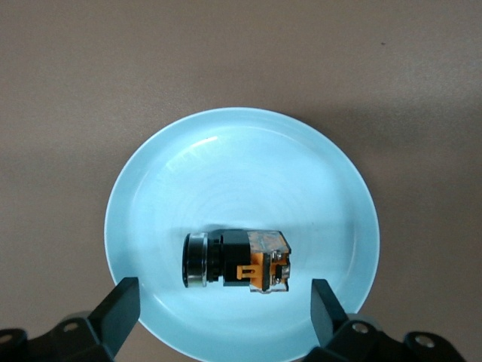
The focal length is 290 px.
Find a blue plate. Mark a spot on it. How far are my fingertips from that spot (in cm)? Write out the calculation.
Where the fingertips would meet: at (225, 294), depth ≈ 16.4 cm
Blue plate: at (224, 167), depth ≈ 20.0 cm
Forward = object depth − fingertip depth = 20.0 − 16.4 = 3.6 cm
Right of the fingertips ≈ -0.2 cm
Down from the fingertips ≈ -7.3 cm
Total distance = √(forward² + right² + down²) = √(3.6² + (-0.2)² + (-7.3)²) = 8.1 cm
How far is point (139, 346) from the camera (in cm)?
24.0
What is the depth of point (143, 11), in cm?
19.1
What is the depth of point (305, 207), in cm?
20.1
